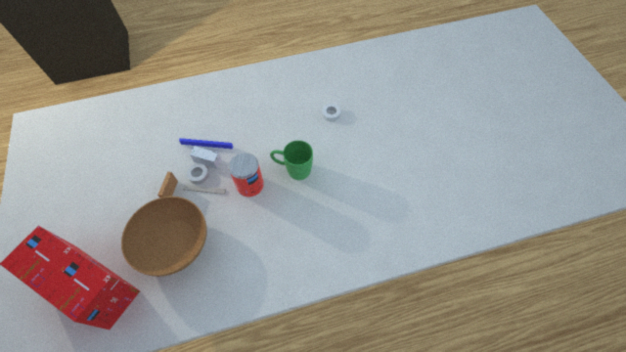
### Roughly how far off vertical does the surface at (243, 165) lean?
90°

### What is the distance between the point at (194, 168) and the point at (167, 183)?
85 mm

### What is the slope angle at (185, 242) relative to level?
0°

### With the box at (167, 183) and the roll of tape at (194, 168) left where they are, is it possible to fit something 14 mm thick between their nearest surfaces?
yes

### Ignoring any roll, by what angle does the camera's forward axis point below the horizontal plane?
61°

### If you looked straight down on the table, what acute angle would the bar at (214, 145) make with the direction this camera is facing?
83°

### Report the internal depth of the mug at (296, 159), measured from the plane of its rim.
82 mm

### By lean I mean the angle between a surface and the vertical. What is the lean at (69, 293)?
90°

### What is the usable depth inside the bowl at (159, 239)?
60 mm

